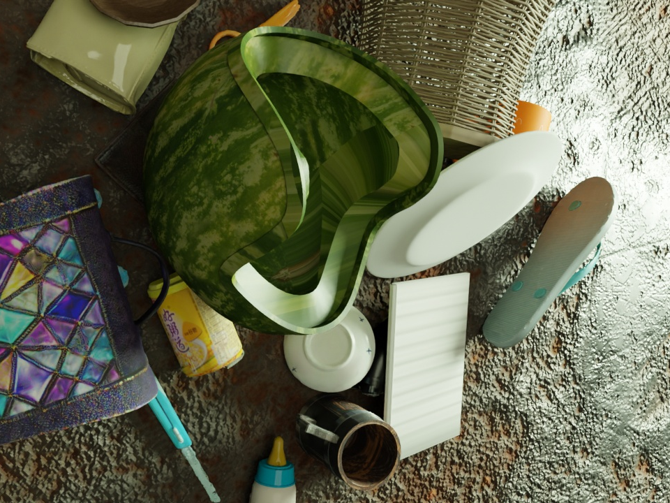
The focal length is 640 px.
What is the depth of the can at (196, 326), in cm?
65.8
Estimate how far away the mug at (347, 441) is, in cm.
69.9
